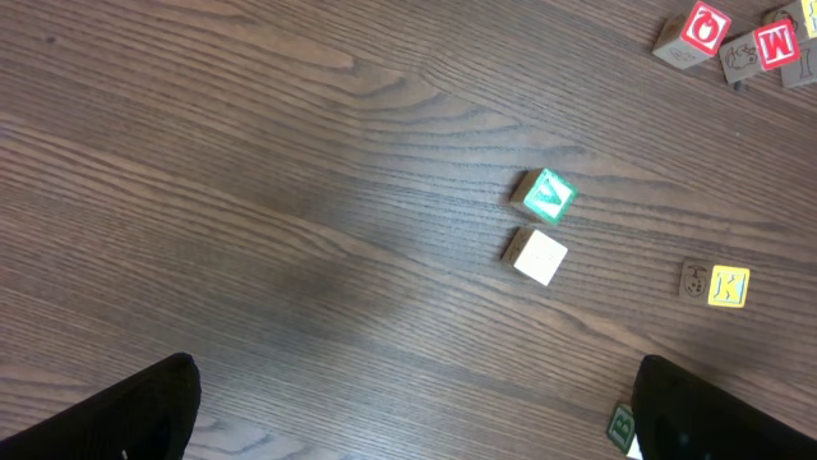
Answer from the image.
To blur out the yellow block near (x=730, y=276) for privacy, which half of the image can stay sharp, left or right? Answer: left
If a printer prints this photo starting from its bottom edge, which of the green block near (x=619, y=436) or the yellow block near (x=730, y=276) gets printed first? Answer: the green block
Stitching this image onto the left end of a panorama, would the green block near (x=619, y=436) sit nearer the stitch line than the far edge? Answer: yes
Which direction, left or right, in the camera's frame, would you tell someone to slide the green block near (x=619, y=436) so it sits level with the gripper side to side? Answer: left
